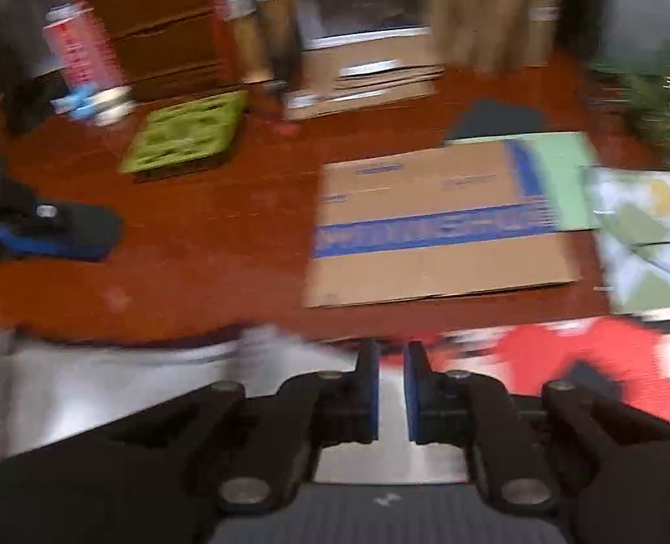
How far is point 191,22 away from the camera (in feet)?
4.072

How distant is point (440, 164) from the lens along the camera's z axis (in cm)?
91.0

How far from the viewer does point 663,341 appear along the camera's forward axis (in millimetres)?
158

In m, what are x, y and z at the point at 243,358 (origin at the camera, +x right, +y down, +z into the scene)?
(-0.040, 0.037, 0.202)

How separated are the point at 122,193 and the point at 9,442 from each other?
1070 millimetres

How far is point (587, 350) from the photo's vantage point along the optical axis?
16.7 centimetres

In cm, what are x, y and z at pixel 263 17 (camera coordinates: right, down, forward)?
(-21.7, -70.8, 119.8)

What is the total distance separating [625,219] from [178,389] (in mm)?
793

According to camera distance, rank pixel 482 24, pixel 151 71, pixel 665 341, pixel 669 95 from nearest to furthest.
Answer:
pixel 665 341
pixel 669 95
pixel 482 24
pixel 151 71

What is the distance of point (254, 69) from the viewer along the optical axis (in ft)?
4.366

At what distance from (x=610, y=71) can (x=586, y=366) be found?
1129 millimetres

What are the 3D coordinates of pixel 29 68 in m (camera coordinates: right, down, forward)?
(-1.467, -0.904, 1.759)

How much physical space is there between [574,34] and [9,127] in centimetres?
216.8

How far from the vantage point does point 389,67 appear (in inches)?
45.90

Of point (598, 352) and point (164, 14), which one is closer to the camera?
point (598, 352)

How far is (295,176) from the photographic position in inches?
40.36

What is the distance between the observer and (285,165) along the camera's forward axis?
3.469 ft

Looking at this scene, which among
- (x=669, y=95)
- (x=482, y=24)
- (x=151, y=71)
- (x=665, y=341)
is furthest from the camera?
(x=151, y=71)

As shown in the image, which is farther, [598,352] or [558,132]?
[558,132]

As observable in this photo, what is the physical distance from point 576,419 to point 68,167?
1586 millimetres

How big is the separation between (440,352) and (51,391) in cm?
19.5

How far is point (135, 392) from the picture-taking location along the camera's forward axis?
201 millimetres
